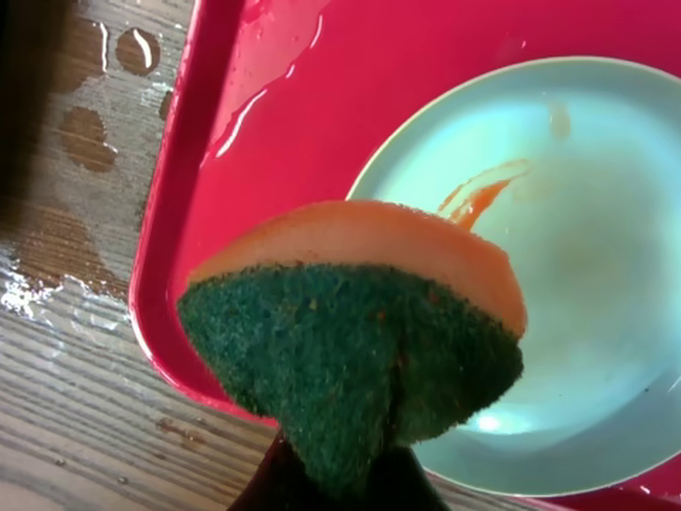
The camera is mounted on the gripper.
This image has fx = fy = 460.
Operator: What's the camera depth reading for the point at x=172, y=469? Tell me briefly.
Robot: Looks like 236 mm.
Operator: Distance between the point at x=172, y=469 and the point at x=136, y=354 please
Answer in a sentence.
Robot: I'd say 64 mm.
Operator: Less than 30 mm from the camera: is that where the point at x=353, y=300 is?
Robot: nope
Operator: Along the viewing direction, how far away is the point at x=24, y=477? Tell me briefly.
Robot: 241 mm.
